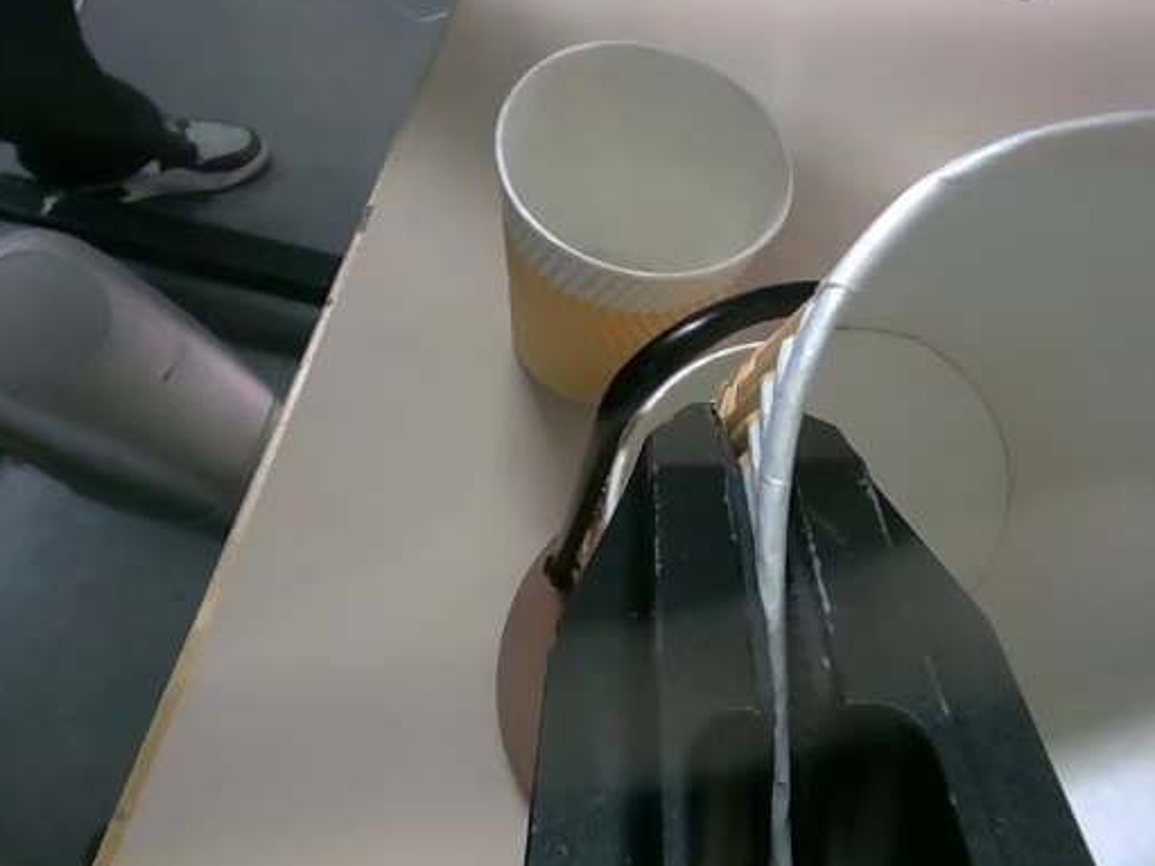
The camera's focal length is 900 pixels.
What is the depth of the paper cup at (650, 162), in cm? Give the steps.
Physical span ≈ 7.7 cm
Edge pixels: (509, 276), (742, 90)
Span in the image = √((742 - 509)² + (276 - 90)²) = 298 px
Depth = focal length · physical span / span in the image = 900 · 7.7 / 298 = 23.3 cm
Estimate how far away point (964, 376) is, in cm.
13.3
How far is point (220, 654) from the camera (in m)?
0.22
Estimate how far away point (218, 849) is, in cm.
20.3
